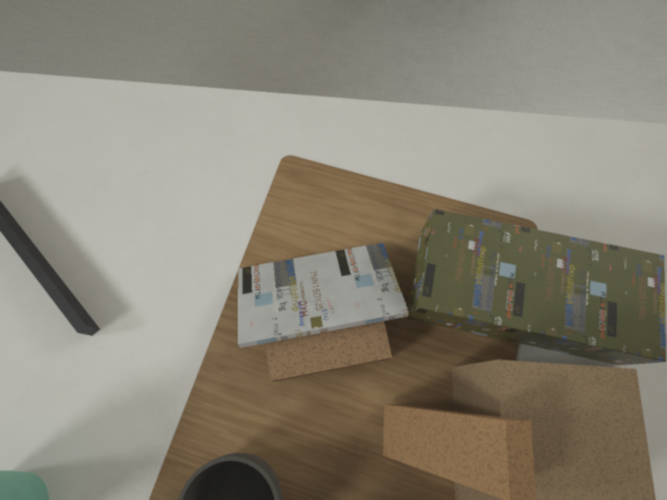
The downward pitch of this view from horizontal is 72°.
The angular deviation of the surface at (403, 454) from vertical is 21°.
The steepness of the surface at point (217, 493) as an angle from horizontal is 0°.
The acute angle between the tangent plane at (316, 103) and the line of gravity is 90°.
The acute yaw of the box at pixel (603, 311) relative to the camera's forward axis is 77°.
